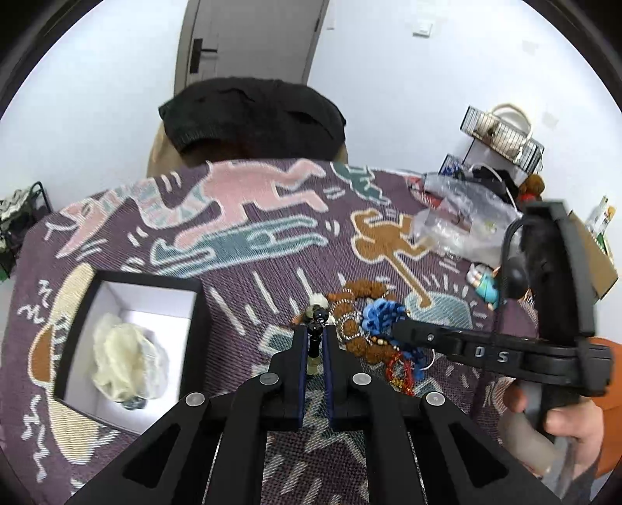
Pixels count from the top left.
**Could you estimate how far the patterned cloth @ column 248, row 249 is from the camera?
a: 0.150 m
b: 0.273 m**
b: 0.273 m

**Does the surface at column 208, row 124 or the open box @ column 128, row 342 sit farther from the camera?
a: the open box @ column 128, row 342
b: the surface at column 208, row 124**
b: the surface at column 208, row 124

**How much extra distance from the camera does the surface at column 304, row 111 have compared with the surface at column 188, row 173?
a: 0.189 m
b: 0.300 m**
a: 0.189 m

